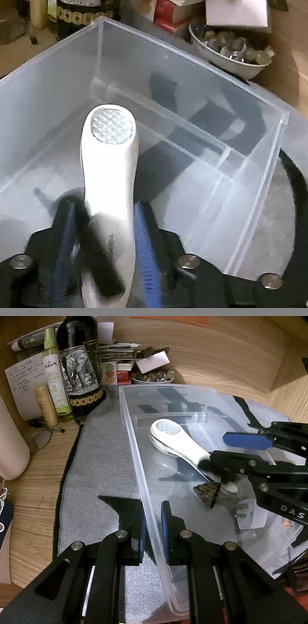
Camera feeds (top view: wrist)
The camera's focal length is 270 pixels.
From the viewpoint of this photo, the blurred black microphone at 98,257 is 0.138m away.
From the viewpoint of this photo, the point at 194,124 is 0.225m away.
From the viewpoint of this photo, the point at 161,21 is 0.294m away.
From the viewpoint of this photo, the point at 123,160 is 0.172m away.
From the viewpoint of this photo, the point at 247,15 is 0.261m away.
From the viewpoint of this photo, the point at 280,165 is 0.252m away.
